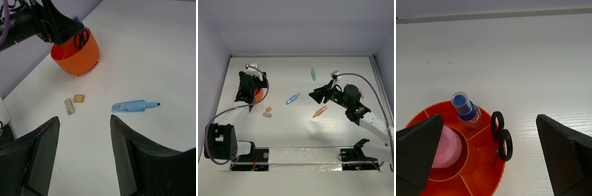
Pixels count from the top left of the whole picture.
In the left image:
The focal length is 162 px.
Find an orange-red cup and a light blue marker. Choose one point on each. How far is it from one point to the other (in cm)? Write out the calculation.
Orange-red cup: at (77, 59), depth ~ 47.2 cm
Light blue marker: at (134, 106), depth ~ 38.4 cm
Gap in the image plane ~ 19.5 cm
Depth gap = 47.2 - 38.4 = 8.8 cm
Total distance = sqrt(gap in the image plane**2 + depth gap**2) = sqrt(19.5**2 + 8.8**2) = 21.4 cm
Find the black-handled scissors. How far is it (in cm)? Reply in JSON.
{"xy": [81, 38], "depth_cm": 47.5}
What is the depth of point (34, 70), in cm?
70.1
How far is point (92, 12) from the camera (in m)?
0.728
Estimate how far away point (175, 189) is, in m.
0.045
